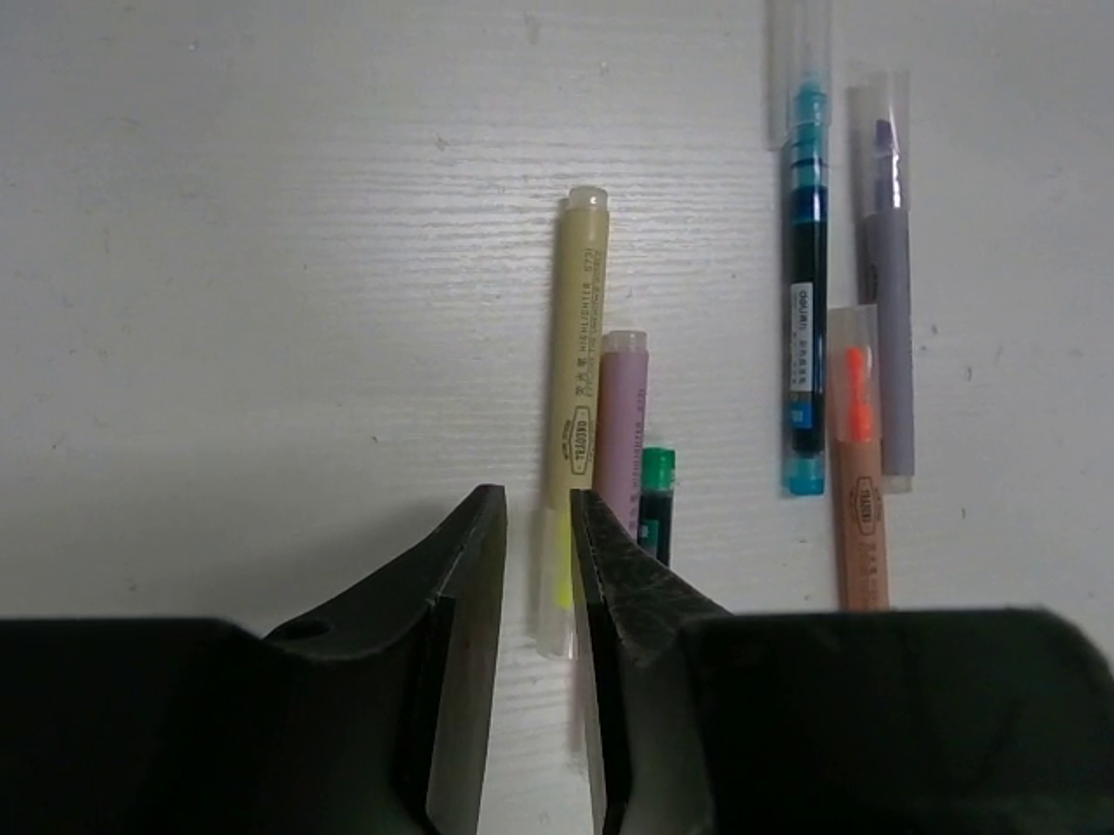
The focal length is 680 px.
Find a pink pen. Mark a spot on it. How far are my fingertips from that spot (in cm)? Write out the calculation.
Where the fingertips would meet: at (534, 501), depth ~ 14.9 cm
Pink pen: at (620, 418), depth ~ 17.7 cm
Forward = object depth - fingertip depth = 17.7 - 14.9 = 2.8 cm
Right of the fingertips ~ 2.1 cm
Down from the fingertips ~ -1.9 cm
Straight-line distance = sqrt(forward**2 + right**2 + down**2) = sqrt(2.8**2 + 2.1**2 + (-1.9)**2) = 4.0 cm
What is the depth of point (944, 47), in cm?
20.1
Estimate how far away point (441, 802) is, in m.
0.079
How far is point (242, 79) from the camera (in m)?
0.155
